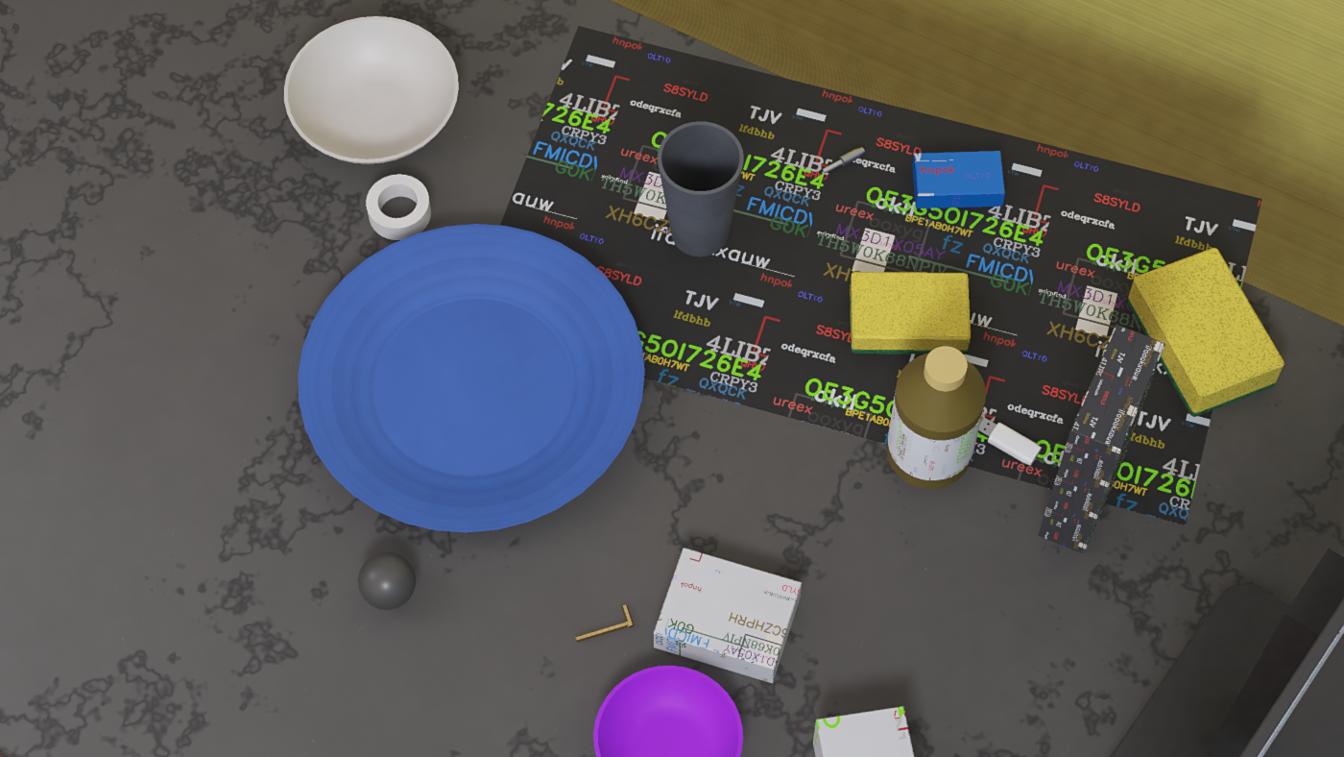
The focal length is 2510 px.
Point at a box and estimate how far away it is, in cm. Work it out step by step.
Pixel: (958, 180)
Endpoints: (914, 180), (1003, 178)
Size in pixels = sqrt((1003 - 914)^2 + (180 - 178)^2) = 89 px
Real size ≈ 7.1 cm
Distance = focal length * real size / size in pixels = 2510 * 7.1 / 89 = 200.2 cm
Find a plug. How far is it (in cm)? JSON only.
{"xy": [1009, 441], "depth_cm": 192.4}
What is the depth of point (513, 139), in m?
2.063
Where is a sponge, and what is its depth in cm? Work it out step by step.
Pixel: (908, 312)
Endpoints: (851, 313), (969, 313)
Size in pixels = 969 - 851 = 118 px
Real size ≈ 9.2 cm
Distance = focal length * real size / size in pixels = 2510 * 9.2 / 118 = 195.7 cm
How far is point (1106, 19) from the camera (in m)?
2.407
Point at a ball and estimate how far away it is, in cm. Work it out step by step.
Pixel: (386, 580)
Endpoints: (358, 581), (415, 581)
Size in pixels = 415 - 358 = 57 px
Real size ≈ 4.1 cm
Distance = focal length * real size / size in pixels = 2510 * 4.1 / 57 = 180.5 cm
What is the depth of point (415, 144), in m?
2.043
